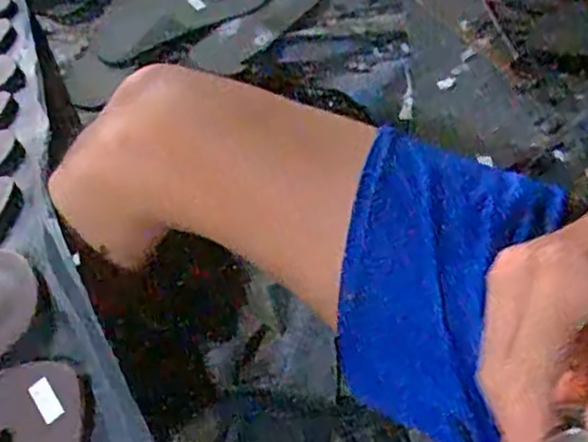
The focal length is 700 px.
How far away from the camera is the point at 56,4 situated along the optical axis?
77.4cm

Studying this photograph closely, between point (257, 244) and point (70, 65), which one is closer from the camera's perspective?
point (257, 244)

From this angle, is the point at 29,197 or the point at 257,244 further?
the point at 257,244

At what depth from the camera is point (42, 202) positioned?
1.565 feet

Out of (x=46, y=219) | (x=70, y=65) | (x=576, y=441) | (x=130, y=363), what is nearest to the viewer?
(x=576, y=441)

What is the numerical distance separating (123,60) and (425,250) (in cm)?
45.8

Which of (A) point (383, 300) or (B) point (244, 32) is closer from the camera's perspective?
(A) point (383, 300)

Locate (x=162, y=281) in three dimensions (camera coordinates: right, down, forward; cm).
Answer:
(-9.7, 4.4, 51.0)

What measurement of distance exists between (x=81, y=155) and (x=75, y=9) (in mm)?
381

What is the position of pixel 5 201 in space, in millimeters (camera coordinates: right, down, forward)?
(-205, -14, 488)

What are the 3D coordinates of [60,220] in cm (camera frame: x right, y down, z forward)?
(-15.9, -0.1, 46.9)

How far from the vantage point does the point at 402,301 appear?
0.486 meters

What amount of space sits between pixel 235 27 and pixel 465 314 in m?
0.446

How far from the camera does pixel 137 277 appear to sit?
49.9cm

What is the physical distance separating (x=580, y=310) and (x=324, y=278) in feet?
1.054

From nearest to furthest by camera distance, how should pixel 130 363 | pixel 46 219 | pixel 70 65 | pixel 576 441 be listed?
pixel 576 441
pixel 46 219
pixel 130 363
pixel 70 65

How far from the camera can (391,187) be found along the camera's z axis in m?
0.462

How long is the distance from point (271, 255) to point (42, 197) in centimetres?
17.7

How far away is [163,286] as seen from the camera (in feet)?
1.682

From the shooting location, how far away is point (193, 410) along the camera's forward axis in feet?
1.753

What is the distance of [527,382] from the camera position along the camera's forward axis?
0.264 meters

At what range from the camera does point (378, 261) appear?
47.4cm

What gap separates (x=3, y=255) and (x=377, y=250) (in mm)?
246
